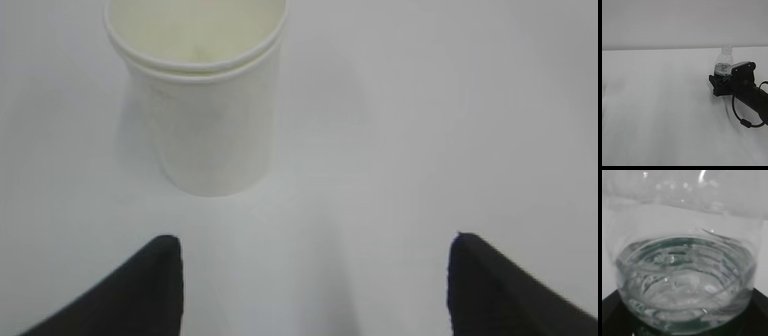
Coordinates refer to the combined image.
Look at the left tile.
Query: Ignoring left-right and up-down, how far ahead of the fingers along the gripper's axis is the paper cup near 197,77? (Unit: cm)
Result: 6.2
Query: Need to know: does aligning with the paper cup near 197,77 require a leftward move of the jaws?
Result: yep
